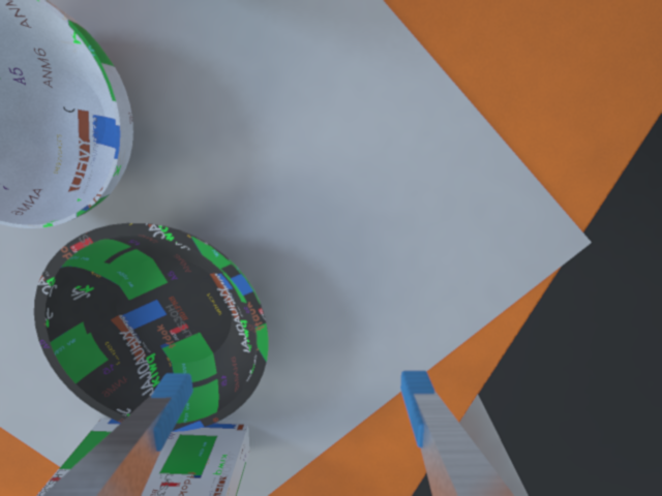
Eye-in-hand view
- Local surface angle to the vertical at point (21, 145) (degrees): 60 deg
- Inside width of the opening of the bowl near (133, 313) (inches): 4 inches
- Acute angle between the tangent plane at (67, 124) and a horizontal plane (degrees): 0 deg
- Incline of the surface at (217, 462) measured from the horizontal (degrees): 90 deg
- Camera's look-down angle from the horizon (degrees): 72 deg
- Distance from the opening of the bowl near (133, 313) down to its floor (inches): 1 inch
